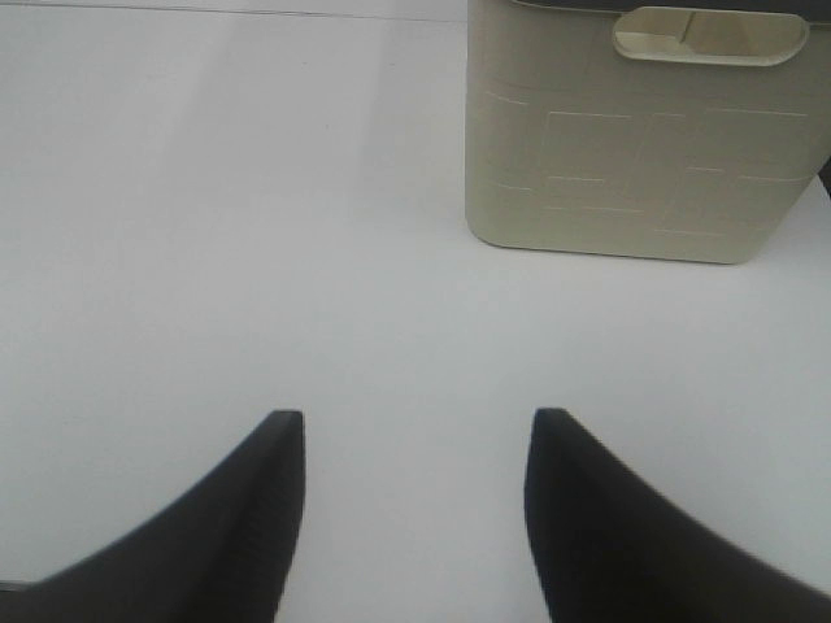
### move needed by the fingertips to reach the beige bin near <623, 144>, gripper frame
Right 118mm, up 19mm, forward 255mm.

